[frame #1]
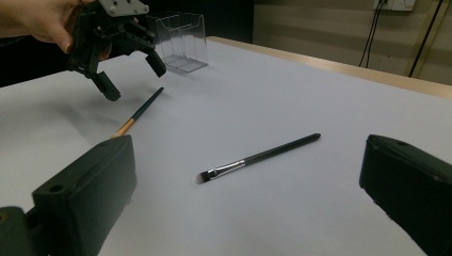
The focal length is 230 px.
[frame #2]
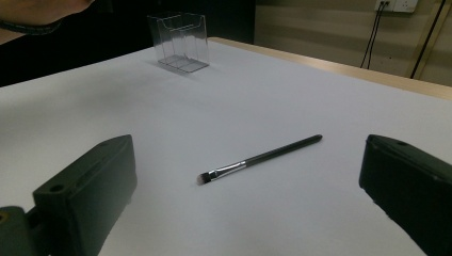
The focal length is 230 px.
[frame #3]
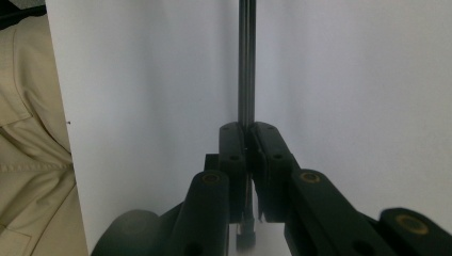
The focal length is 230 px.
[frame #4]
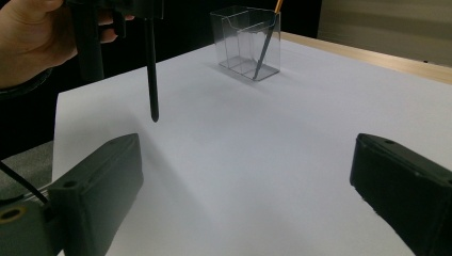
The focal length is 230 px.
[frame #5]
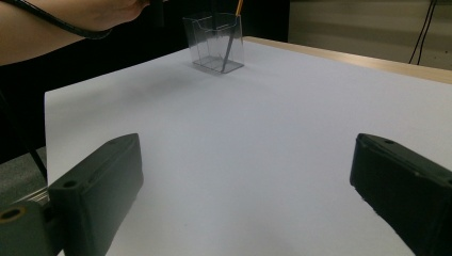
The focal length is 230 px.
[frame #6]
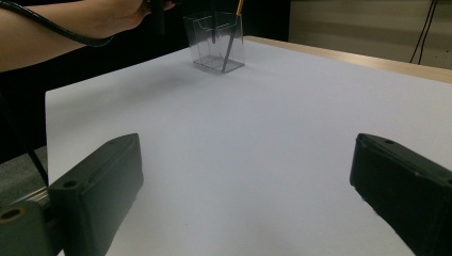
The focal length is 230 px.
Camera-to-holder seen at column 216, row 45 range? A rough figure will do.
~45 cm
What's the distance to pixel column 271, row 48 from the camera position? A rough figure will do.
~55 cm
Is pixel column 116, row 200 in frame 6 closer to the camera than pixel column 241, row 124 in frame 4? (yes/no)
yes
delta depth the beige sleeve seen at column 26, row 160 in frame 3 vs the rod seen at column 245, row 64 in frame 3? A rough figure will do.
~18 cm
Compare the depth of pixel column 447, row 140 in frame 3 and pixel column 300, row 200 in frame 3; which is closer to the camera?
pixel column 300, row 200 in frame 3
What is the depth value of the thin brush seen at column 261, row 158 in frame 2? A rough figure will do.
~25 cm
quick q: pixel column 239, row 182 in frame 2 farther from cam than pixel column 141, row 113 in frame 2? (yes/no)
no
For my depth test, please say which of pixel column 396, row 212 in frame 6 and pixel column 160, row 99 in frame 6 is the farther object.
pixel column 160, row 99 in frame 6
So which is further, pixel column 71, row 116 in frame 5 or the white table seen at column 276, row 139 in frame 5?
pixel column 71, row 116 in frame 5
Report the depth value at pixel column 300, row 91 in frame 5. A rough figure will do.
~37 cm
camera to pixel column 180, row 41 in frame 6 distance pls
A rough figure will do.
~104 cm
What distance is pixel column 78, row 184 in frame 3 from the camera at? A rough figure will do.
~16 cm
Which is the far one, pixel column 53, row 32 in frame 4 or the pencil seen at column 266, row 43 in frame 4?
the pencil seen at column 266, row 43 in frame 4
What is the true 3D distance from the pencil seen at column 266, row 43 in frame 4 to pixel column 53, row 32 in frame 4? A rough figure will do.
~29 cm
